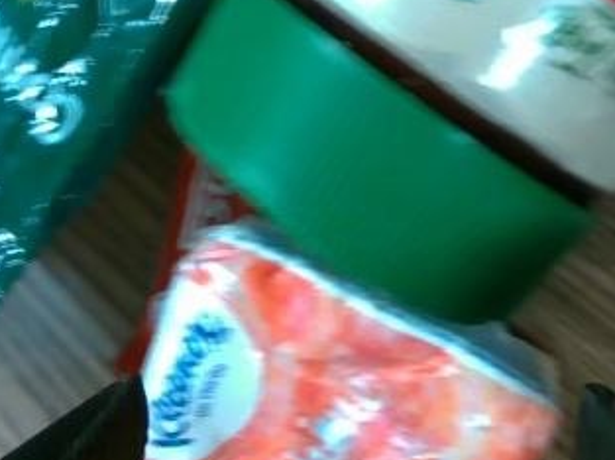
Operator: To stretch a string straight from the camera to one object, which needs the longer string, the packet at [358, 415] or the green lid?
Robot: The packet.
Operator: Scanning this photo from top to bottom, which of the green lid or the packet at [358, 415] do you reach last?
Robot: The packet.
Operator: After a horizontal flip of this frame, like a selfie preview, where would the green lid appear: left or right?
Robot: Left.
Operator: Would the packet at [358, 415] need a longer hook than the green lid to pull it in to the camera?
Robot: Yes.
Operator: Turn this picture through a full turn: is the green lid then on the right or left of it?
Robot: Right.
